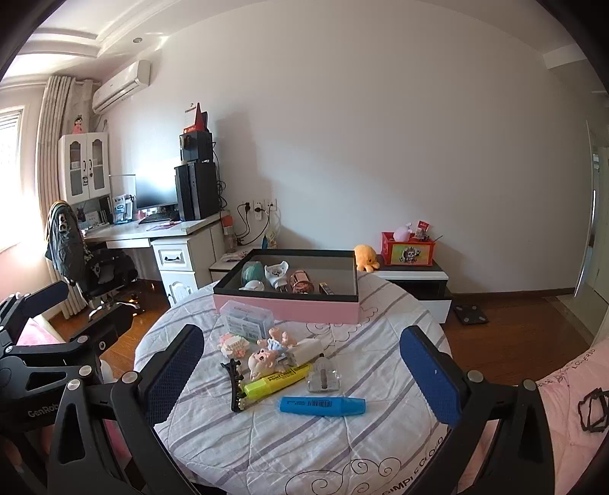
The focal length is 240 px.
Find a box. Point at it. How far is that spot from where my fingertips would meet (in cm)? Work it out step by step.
Where the fingertips would meet: pixel (302, 325), depth ≈ 12.9 cm
Box: pixel (324, 265), depth ≈ 63.3 cm
Ahead = object depth − fingertip depth = 63.3 − 12.9 = 50.4 cm
Right of the fingertips ≈ 6.4 cm
Down from the fingertips ≈ -2.4 cm
Straight-line distance = √(ahead² + right² + down²) = √(50.4² + 6.4² + (-2.4)²) = 50.9 cm
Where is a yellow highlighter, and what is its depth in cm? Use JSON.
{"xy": [267, 385], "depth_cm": 27.3}
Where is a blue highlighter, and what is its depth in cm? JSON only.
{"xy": [314, 406], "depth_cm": 24.2}
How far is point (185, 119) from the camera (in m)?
1.246
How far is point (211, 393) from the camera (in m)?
0.267
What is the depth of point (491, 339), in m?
1.141
